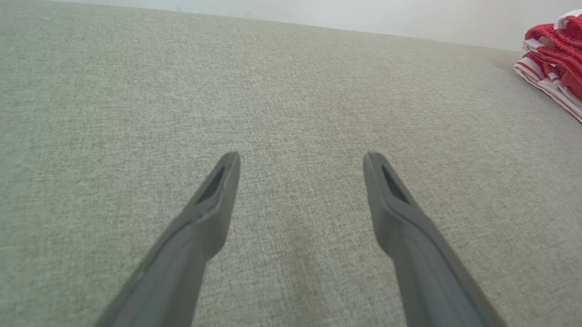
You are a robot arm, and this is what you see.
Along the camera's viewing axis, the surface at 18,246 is 10.9 centimetres out.
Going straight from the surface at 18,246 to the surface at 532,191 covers 26.8 centimetres.
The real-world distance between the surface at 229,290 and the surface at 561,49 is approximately 41.4 centimetres.
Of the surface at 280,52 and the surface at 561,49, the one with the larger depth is the surface at 561,49.
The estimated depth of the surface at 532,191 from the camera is 19.8 centimetres.
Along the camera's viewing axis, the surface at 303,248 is 13.3 centimetres out.
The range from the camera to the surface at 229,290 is 11.6 centimetres.
